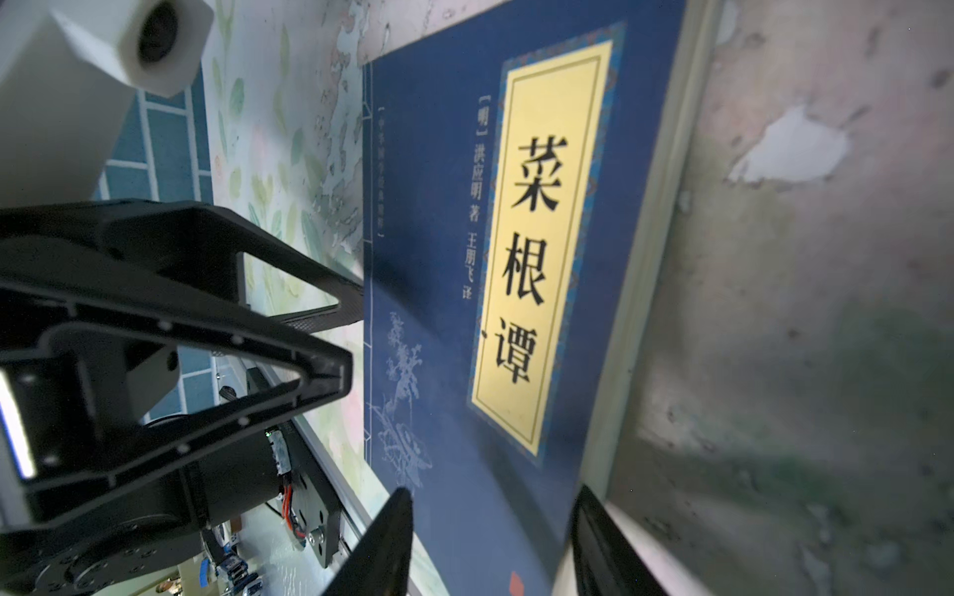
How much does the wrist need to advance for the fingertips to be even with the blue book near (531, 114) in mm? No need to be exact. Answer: Approximately 39 mm
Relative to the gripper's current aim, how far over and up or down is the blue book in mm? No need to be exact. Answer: 14 mm right, 91 mm up
